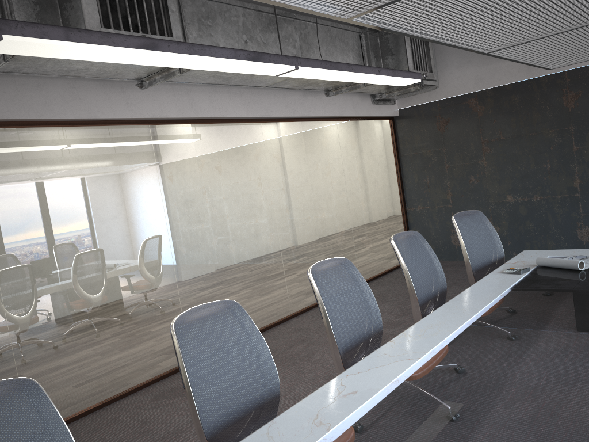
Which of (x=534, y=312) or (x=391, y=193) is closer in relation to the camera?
(x=534, y=312)

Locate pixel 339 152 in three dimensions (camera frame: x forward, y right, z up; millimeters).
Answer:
(7239, 641, 975)

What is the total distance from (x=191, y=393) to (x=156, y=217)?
3051mm

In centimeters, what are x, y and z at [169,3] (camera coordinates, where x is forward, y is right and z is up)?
(338, -83, 144)

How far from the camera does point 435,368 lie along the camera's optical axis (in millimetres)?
2272

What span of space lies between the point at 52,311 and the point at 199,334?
245 cm

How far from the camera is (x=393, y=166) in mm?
8354

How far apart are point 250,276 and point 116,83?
97.7 inches

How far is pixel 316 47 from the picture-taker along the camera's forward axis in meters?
5.20

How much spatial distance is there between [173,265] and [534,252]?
3291mm

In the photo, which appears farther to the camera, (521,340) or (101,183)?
(101,183)

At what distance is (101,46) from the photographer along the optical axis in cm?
253

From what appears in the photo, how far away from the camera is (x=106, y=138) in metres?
4.54

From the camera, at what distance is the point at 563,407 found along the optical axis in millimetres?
1772

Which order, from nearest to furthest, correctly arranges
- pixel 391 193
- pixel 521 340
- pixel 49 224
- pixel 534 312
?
pixel 521 340 → pixel 534 312 → pixel 49 224 → pixel 391 193

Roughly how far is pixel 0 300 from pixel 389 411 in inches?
125

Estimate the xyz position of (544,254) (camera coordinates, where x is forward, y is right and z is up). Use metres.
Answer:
(4.18, 2.05, -0.28)

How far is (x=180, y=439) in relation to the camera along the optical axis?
3.56 meters

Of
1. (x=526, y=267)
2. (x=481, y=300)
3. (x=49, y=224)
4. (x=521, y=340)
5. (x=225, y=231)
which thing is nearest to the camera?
(x=521, y=340)

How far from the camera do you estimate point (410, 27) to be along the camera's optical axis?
2499mm

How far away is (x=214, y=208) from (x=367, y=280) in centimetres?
300

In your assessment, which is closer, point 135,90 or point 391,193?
point 135,90

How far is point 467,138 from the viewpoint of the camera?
303 inches
